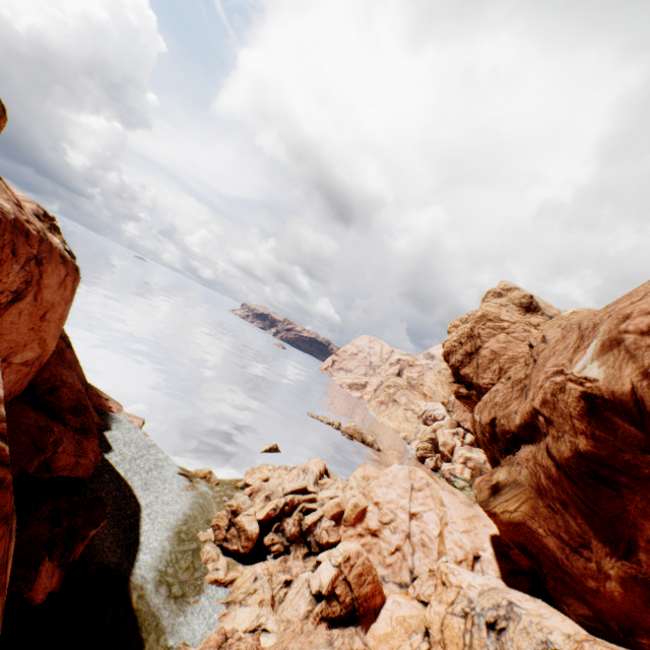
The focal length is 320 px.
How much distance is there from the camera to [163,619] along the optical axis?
15.5 meters

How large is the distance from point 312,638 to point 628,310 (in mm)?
20522

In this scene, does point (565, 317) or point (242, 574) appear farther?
point (565, 317)

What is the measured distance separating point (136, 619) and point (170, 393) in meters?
33.5

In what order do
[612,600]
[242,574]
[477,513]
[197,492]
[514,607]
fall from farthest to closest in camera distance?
[197,492] > [477,513] > [242,574] > [514,607] > [612,600]

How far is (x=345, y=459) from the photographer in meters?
54.0

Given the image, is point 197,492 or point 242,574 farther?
point 197,492

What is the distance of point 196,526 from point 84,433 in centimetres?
988

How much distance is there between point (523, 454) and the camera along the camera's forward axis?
605 inches

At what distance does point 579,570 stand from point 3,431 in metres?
18.5

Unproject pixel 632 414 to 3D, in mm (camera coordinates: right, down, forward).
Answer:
(10288, 3010, 10883)

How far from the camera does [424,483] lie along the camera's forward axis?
2381 centimetres

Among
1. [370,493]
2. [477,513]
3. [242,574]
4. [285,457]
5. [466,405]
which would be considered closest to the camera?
[242,574]

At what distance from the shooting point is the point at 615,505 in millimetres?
11602

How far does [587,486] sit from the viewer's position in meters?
12.2

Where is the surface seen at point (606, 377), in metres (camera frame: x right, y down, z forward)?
(9.99, 1.85, 11.52)

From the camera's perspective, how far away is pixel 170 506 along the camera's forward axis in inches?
909

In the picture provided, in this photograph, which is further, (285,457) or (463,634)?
(285,457)

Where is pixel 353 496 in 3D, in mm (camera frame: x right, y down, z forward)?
(2306, 13633, 25891)

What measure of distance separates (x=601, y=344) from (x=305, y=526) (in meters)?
22.3

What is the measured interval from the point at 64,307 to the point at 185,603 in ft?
62.1

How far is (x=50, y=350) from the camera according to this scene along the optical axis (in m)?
20.5

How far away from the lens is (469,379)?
168ft
